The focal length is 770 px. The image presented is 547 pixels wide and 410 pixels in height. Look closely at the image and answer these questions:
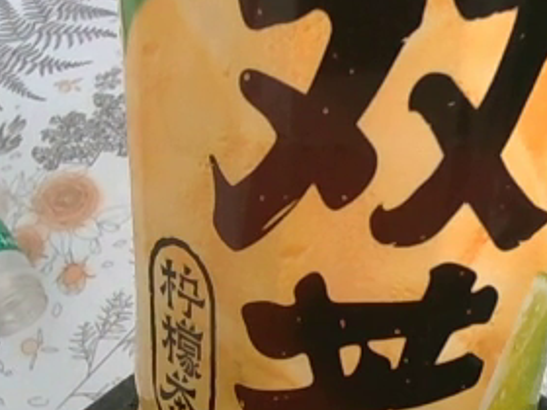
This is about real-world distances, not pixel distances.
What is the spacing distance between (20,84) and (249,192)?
19.74 inches

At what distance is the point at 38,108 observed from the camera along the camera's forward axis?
528mm

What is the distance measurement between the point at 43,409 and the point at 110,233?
0.11 metres

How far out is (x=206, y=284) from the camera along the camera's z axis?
0.08 metres

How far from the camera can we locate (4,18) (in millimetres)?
571

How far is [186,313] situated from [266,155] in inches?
0.87

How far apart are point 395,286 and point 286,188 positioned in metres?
0.01

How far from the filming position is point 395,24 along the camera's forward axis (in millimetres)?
67

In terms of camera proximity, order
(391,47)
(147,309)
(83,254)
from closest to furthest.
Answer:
(391,47), (147,309), (83,254)

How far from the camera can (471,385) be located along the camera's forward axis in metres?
0.08

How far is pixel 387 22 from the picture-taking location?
0.07m

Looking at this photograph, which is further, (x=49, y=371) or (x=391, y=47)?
(x=49, y=371)

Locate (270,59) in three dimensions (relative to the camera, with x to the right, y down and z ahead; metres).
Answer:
(0.000, -0.013, 0.069)

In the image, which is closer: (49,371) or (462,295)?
(462,295)

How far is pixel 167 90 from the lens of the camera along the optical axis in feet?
0.26

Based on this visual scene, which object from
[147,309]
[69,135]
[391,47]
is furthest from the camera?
[69,135]

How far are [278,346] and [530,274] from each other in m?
0.03

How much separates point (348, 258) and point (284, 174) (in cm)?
1.0

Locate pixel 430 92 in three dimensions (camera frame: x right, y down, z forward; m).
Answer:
(0.014, -0.010, 0.069)

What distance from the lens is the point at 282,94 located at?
0.07 meters

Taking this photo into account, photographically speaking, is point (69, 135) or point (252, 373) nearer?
point (252, 373)

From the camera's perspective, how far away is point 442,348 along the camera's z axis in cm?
7.7

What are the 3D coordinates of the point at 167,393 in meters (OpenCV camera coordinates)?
(-0.013, 0.022, 0.090)
